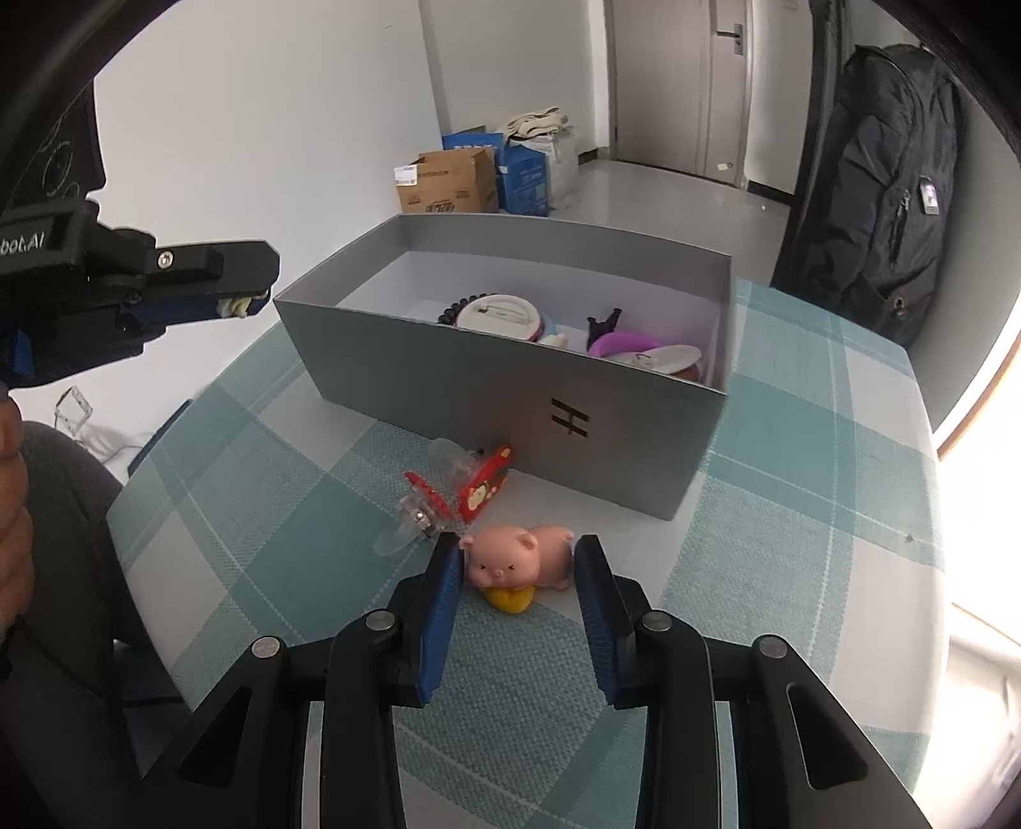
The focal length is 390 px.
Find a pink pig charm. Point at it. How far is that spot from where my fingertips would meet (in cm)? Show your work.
Where the fingertips would meet: pixel (523, 551), depth ≈ 12.9 cm
Pink pig charm: pixel (517, 565), depth ≈ 10.9 cm
Forward = object depth − fingertip depth = 10.9 − 12.9 = -2.0 cm
Right of the fingertips ≈ -0.2 cm
Down from the fingertips ≈ -0.2 cm
Total distance = √(forward² + right² + down²) = √((-2.0)² + (-0.2)² + (-0.2)²) = 2.0 cm
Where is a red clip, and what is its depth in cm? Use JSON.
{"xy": [482, 488], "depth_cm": 13.8}
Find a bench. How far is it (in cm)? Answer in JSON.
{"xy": [798, 447], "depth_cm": 14.7}
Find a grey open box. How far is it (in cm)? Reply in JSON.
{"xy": [485, 409], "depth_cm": 13.2}
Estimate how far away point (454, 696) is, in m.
0.102
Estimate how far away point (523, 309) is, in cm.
19.0
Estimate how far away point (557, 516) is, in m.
0.140
